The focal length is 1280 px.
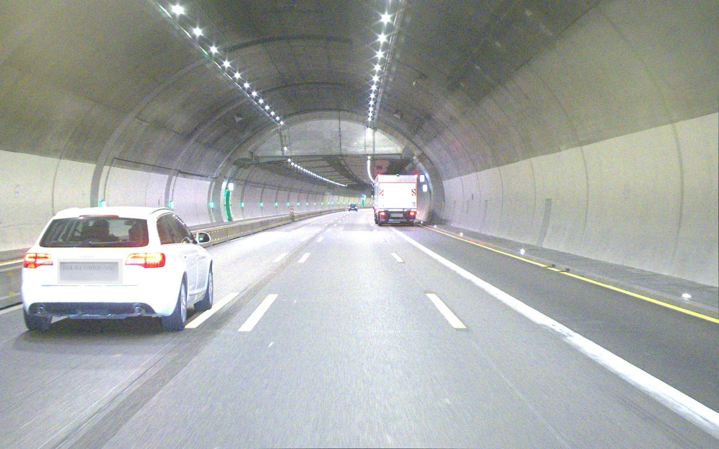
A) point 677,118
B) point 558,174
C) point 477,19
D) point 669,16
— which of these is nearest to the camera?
point 669,16

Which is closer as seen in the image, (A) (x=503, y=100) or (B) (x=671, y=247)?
(B) (x=671, y=247)

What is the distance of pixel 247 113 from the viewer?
7573cm

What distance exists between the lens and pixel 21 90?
114ft

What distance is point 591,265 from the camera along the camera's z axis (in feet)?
98.0

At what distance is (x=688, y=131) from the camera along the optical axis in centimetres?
2484

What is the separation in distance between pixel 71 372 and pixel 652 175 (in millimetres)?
19506

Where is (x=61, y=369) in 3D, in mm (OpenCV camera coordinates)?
(-2683, 1349, 11630)

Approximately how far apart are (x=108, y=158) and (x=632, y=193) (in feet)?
85.9

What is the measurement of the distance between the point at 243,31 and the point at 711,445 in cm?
4093

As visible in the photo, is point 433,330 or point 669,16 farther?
point 669,16

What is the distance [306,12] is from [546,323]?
99.8 ft

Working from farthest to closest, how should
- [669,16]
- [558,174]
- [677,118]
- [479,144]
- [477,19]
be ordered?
[479,144] > [558,174] > [477,19] > [677,118] > [669,16]

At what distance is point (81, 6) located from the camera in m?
32.9

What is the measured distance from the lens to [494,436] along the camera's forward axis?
8366mm

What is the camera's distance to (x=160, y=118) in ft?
182

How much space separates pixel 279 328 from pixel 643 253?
588 inches

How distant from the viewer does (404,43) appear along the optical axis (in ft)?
154

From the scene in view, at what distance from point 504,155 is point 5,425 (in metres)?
47.3

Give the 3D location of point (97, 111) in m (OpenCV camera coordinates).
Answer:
(-8.97, -3.73, 44.40)

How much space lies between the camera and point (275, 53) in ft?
184

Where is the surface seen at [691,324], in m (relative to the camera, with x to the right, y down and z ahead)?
(4.19, 1.31, 16.08)

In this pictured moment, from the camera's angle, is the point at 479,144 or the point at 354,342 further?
the point at 479,144
